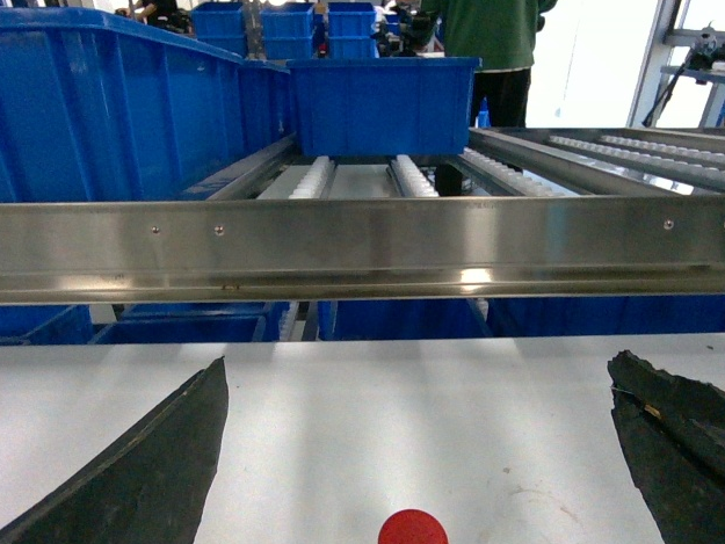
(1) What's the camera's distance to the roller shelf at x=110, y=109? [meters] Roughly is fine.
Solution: 0.40 metres.
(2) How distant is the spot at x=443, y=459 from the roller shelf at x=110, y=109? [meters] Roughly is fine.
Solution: 0.40 metres.
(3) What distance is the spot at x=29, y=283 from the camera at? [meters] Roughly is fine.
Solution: 0.43 metres.
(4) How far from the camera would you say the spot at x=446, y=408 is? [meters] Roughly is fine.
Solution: 0.43 metres.
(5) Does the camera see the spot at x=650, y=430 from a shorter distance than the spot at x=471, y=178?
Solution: Yes.
